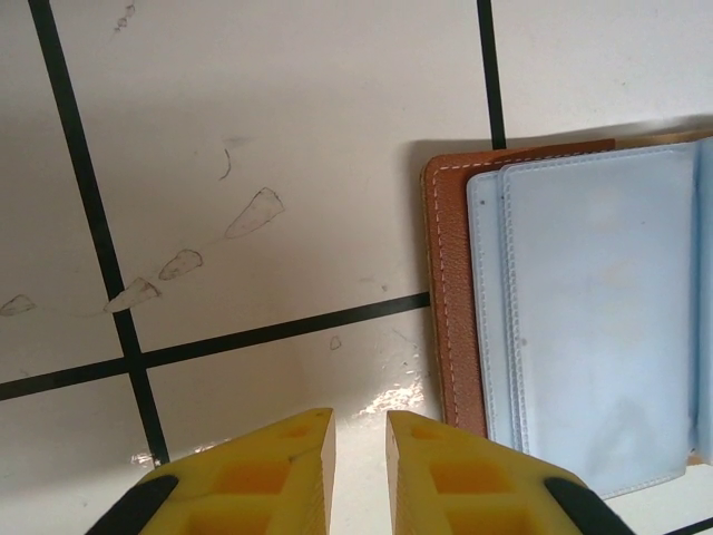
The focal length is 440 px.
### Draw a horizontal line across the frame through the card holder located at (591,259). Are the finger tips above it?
No

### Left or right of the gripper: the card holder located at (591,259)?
Right

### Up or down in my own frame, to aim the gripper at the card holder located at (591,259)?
Up

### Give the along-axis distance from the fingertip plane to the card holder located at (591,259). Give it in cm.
3.5 centimeters

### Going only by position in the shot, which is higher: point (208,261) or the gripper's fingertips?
Point (208,261)

